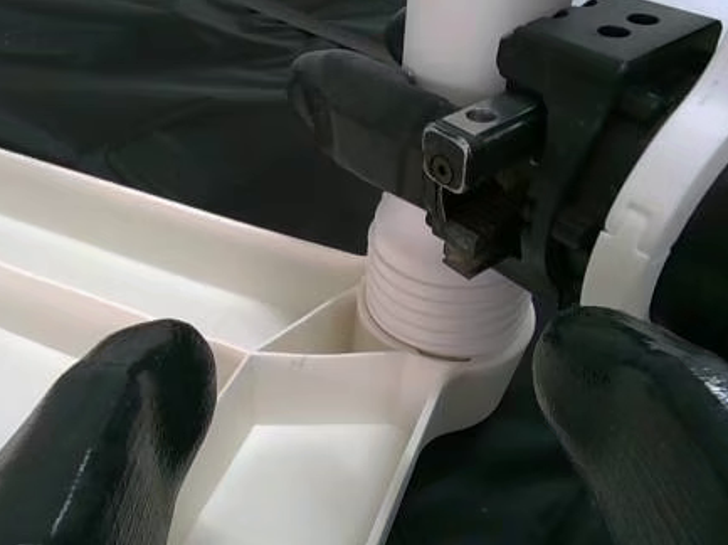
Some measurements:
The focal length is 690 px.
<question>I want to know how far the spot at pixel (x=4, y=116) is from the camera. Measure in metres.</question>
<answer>0.333 metres</answer>
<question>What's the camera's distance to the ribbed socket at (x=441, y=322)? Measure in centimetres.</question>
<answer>18.4 centimetres</answer>
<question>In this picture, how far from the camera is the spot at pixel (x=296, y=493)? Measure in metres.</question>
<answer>0.174 metres</answer>
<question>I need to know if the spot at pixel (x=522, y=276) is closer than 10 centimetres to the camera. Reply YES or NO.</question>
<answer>NO</answer>
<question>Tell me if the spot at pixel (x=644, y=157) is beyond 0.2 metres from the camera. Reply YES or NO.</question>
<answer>NO</answer>
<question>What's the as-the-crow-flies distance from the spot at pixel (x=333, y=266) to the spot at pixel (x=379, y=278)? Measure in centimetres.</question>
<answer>3.0 centimetres</answer>
